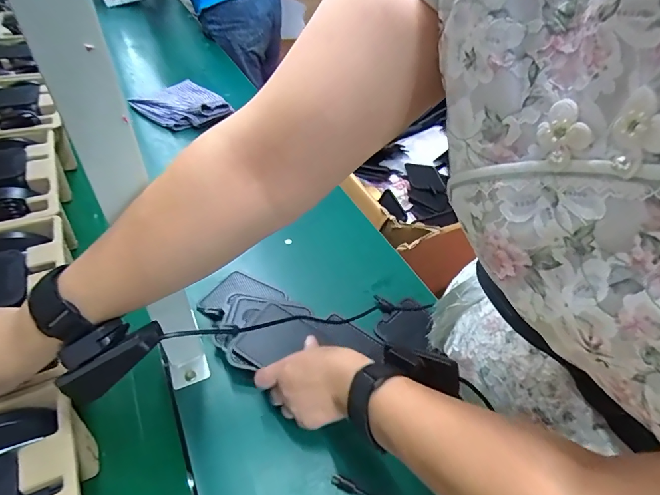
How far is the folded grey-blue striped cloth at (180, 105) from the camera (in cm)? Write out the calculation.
Edges: (128, 100), (234, 111)
Actual span ≈ 23.8 cm
Apparent span = √((234 - 128)² + (111 - 100)²) = 107 px
Focal length ≈ 390 px
Distance = focal length · actual span / apparent span = 390 · 23.8 / 107 = 86.7 cm
